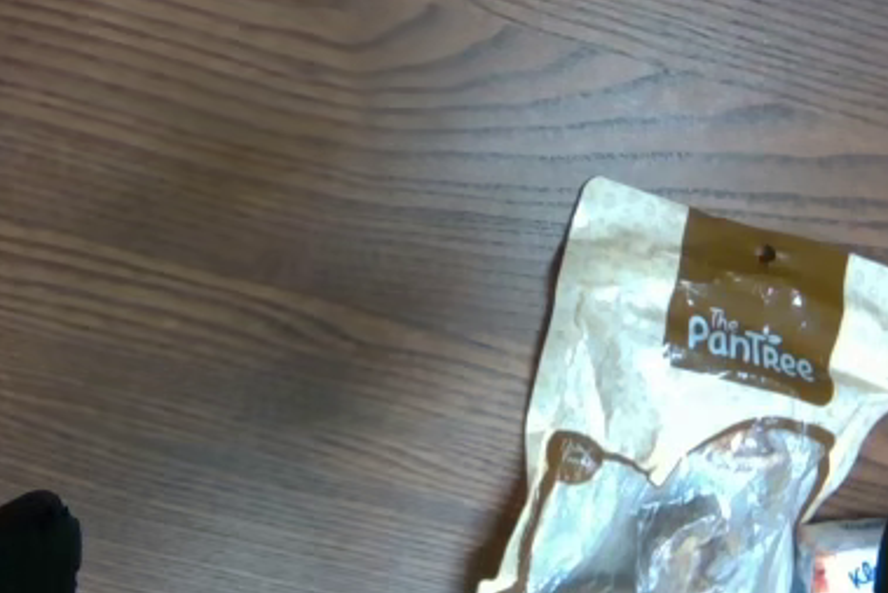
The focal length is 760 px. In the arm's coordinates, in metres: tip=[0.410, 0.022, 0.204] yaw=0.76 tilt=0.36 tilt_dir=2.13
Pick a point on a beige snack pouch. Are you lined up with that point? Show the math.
Beige snack pouch: pixel (736, 343)
Going straight down, the gripper lands at: (427, 298)
Gap right in the picture ≈ 0.116 m
Gap up in the picture ≈ -0.014 m
Picture right, in the arm's axes = (cos(yaw), sin(yaw)) = (cos(0.76), sin(0.76)) = (0.725, 0.689)
Picture up, in the arm's axes = (-sin(yaw), cos(yaw)) = (-0.689, 0.725)
Move = gap right × picture right + gap up × picture up = 0.116 × (0.725, 0.689) + (-0.014) × (-0.689, 0.725) = (0.094, 0.070) m
New position = tip + move = (0.410, 0.022) + (0.094, 0.070) = (0.504, 0.092) m
Length of the move = √(0.094² + 0.070²) = 0.117 m
Lined up (within 0.02 m)? 0.117 ≥ 0.02, so no
